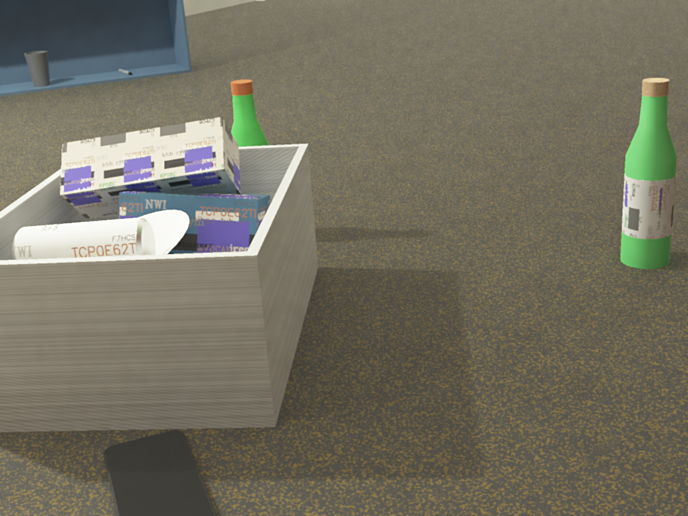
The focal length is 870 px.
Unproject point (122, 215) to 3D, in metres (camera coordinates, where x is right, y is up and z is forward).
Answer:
(-0.254, 0.049, 1.001)

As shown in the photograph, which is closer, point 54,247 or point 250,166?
point 54,247

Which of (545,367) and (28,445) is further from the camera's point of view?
(545,367)

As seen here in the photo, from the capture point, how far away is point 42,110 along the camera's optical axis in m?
2.449

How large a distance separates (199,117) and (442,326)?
1.372m

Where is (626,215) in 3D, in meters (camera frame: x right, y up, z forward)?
(0.355, 0.053, 1.094)

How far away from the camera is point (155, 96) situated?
2.538 m

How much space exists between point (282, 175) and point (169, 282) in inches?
15.47

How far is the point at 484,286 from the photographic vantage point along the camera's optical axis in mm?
1080

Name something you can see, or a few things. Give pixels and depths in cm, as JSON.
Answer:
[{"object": "can", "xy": [85, 240], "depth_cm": 86.8}, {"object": "bottle", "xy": [649, 183], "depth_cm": 105.8}]

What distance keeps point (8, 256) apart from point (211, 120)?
0.899 ft

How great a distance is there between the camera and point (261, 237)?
2.583ft

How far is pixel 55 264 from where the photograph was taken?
762 millimetres

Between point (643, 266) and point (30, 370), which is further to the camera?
point (643, 266)

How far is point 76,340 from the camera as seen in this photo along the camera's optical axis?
2.585 ft

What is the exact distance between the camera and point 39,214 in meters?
0.991

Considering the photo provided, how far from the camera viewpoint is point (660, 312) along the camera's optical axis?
97.9 centimetres

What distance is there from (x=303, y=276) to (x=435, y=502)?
404 mm
